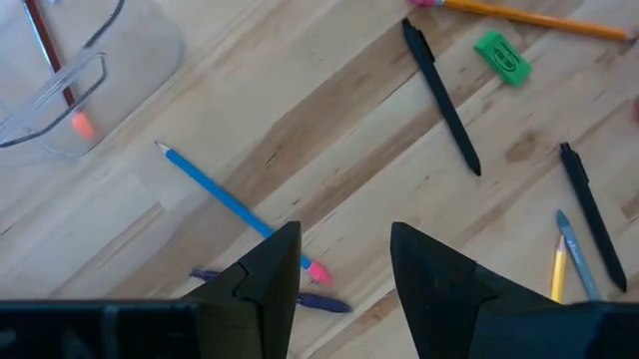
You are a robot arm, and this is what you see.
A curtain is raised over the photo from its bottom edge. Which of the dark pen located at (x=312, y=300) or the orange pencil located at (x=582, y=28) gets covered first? The dark pen.
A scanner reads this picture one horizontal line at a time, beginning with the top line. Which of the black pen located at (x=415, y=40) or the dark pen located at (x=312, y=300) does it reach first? The black pen.
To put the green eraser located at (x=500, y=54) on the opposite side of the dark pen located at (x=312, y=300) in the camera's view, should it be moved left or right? Left.
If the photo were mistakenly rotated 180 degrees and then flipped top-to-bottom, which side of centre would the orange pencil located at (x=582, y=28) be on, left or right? Left.
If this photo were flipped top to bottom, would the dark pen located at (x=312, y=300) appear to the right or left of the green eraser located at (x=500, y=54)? Left.
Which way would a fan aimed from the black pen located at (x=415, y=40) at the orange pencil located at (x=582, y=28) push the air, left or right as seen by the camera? Right.
